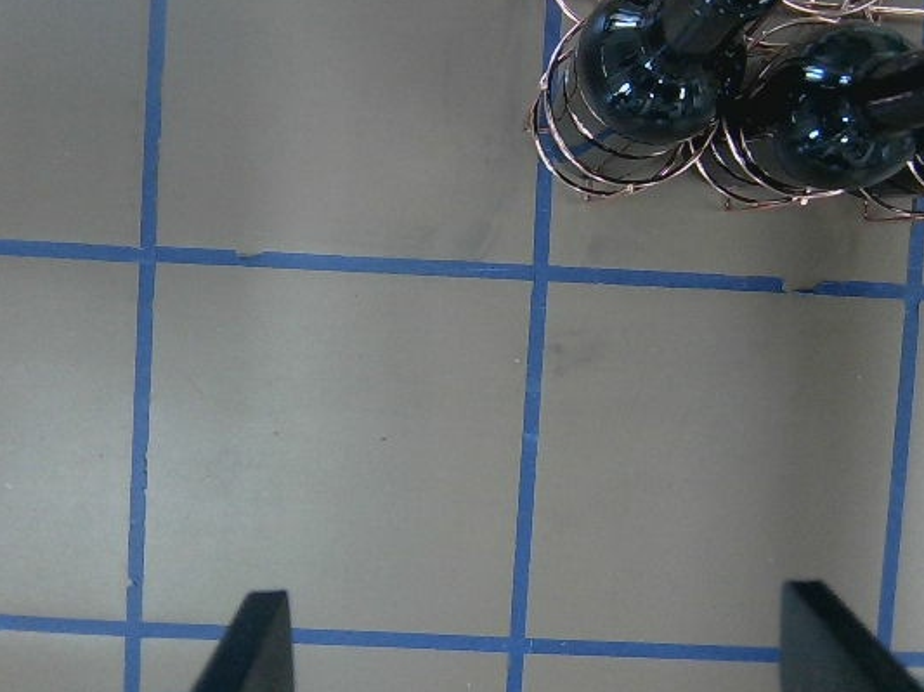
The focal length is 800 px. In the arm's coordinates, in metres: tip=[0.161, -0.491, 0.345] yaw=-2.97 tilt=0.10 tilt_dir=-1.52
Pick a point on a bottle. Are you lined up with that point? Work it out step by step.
Bottle: at (650, 65)
Going straight down, the gripper lands at: (485, 403)
Offset right in the image ≈ 0.063 m
Offset up in the image ≈ 0.154 m
Image right, in the arm's axes = (cos(yaw), sin(yaw)) = (cos(-2.97), sin(-2.97)) = (-0.985, -0.171)
Image up, in the arm's axes = (-sin(yaw), cos(yaw)) = (0.171, -0.985)
Move = offset right × image right + offset up × image up = 0.063 × (-0.985, -0.171) + 0.154 × (0.171, -0.985) = (-0.036, -0.162) m
Goal = tip + move = (0.161, -0.491) + (-0.036, -0.162) = (0.125, -0.653) m
Distance to move = √((-0.036)² + (-0.162)²) = 0.166 m
Lined up (within 0.02 m)? 0.166 ≥ 0.02, so no
